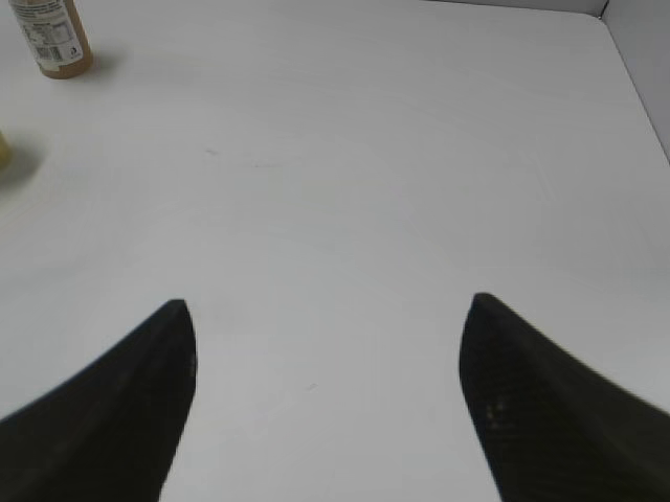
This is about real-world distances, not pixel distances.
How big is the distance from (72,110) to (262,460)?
0.351 meters

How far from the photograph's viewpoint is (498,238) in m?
0.394

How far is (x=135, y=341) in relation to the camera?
9.5 cm

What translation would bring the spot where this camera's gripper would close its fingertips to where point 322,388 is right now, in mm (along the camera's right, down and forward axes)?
(-8, 72, 199)

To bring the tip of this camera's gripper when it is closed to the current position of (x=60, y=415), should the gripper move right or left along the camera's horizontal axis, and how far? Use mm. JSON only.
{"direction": "left", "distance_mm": 38}

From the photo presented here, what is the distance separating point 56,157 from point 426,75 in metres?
0.345

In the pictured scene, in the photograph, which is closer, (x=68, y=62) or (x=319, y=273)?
(x=319, y=273)

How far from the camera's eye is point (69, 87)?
48.1cm

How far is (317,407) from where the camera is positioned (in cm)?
31.3

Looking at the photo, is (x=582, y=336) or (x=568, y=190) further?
(x=568, y=190)

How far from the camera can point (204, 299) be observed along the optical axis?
0.354 meters

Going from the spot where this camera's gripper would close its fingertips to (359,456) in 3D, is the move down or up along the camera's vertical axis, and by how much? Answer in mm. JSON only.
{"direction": "down", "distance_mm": 104}

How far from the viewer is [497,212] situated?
1.345ft

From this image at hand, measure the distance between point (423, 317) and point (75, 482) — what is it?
304 mm

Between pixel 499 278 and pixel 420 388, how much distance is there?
0.105 m

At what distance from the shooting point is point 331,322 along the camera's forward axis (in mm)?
347

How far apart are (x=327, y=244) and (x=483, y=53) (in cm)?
29.3

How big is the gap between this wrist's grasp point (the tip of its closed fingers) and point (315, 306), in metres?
0.234

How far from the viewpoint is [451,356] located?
0.336 meters

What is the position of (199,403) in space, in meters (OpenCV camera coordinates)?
(-0.083, 0.104, 0.312)

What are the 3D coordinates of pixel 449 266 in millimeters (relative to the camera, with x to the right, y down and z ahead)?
(83, 25, 378)

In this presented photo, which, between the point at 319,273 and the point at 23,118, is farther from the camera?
the point at 23,118

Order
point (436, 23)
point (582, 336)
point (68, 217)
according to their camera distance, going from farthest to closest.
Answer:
point (436, 23)
point (68, 217)
point (582, 336)

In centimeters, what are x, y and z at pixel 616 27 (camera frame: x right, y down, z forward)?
(30.1, -22.1, 56.0)

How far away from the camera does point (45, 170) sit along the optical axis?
1.372 ft

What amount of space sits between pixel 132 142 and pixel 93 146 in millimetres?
31

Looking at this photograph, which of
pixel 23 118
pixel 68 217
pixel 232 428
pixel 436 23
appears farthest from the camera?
pixel 436 23
